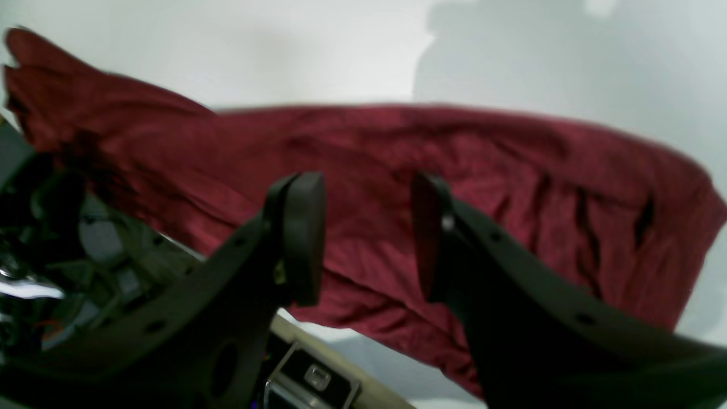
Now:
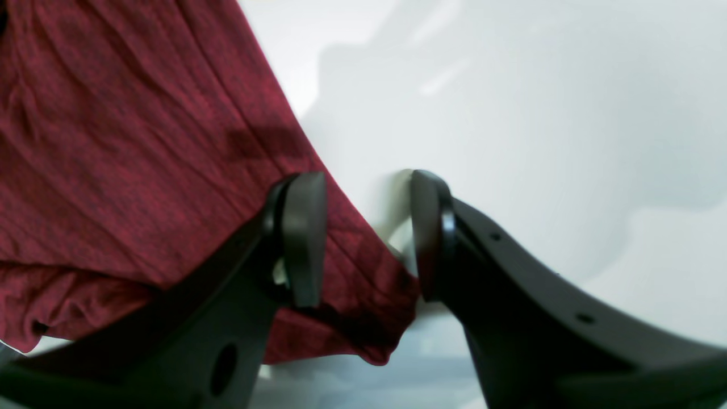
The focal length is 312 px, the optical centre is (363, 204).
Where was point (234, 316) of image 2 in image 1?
on the gripper
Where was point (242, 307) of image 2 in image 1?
on the gripper
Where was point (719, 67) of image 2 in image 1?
out of view
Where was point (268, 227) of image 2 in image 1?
on the gripper
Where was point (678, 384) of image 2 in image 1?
on the gripper
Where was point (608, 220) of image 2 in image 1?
out of view
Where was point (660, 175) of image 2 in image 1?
out of view
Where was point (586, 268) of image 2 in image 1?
out of view
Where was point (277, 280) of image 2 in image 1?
on the gripper
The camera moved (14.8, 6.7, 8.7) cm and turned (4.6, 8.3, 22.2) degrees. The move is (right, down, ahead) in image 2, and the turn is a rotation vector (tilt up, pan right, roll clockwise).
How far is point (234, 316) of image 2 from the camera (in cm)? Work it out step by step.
In image 1: it moves with the camera, so can't triangulate
Depth by eye: about 7.0 cm
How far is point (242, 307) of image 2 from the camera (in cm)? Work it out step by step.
In image 1: it moves with the camera, so can't triangulate
Depth by eye: about 7.3 cm
